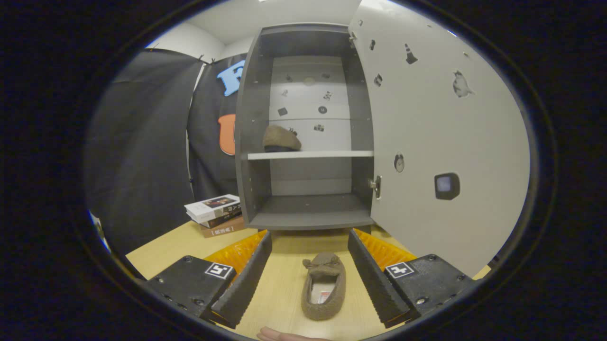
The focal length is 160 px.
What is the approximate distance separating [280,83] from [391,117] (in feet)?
1.866

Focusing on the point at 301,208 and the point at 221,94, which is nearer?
the point at 301,208

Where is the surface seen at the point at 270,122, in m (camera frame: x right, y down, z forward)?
(-0.162, -0.267, 0.614)

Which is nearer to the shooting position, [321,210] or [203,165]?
[321,210]

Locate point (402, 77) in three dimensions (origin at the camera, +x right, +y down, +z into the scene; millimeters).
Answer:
(176, -212, 189)

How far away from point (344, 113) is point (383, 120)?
34.6 cm

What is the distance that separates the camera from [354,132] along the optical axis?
21.89 inches

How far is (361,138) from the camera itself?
48.9cm

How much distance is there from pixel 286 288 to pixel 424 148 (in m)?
0.405

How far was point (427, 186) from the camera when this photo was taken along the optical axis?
18.4cm

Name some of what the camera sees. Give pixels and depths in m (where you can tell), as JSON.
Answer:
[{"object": "pale wooden tabletop", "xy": [170, 248]}, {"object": "pale shelf board", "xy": [310, 154], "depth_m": 0.374}, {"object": "dark grey shoe cabinet", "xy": [306, 127], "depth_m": 0.618}]

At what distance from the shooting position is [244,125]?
0.364 meters

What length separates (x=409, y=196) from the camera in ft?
0.766

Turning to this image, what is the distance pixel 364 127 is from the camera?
44.3 centimetres

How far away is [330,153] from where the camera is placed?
371 mm

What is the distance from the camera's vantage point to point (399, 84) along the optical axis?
0.206 meters

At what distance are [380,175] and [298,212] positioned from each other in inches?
10.14

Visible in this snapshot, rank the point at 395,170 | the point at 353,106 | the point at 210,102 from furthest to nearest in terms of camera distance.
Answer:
the point at 210,102 > the point at 353,106 > the point at 395,170
